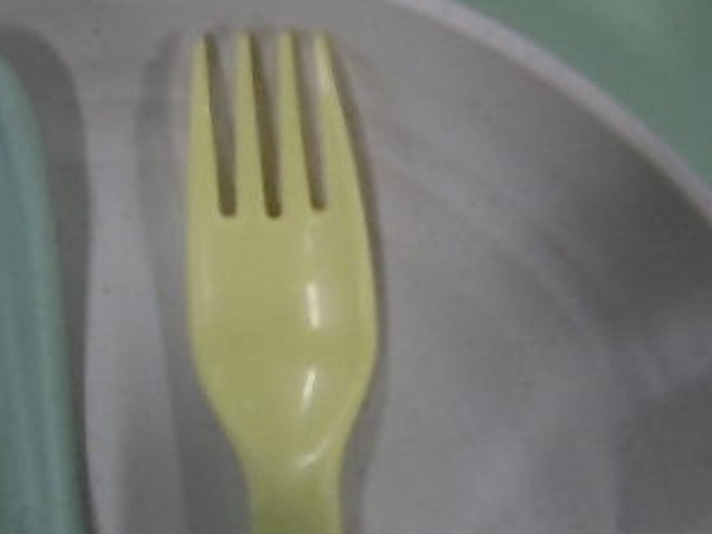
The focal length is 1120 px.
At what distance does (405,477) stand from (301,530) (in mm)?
19

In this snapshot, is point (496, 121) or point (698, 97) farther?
point (698, 97)

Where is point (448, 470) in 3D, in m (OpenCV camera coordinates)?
(0.013, 0.029, 0.162)

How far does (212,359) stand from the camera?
146 mm

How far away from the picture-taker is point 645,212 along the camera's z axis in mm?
141

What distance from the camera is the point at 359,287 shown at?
147mm

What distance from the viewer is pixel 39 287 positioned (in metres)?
0.145

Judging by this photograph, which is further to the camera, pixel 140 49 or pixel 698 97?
pixel 698 97

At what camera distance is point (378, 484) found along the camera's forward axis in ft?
0.530

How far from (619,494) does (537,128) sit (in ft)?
0.184

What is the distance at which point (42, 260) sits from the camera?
14.4 cm

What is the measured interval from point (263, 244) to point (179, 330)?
20 mm

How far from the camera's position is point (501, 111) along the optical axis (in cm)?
13.9

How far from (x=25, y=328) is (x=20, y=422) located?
1.3 centimetres

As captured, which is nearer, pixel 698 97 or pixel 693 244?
pixel 693 244

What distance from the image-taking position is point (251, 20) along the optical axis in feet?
0.447

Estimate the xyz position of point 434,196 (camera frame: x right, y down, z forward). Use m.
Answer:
(0.010, -0.009, 0.152)

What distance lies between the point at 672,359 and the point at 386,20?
0.194 feet

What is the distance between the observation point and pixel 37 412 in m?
0.149

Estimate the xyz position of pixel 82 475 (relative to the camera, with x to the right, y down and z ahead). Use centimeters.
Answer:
(-3.9, 3.0, 15.6)
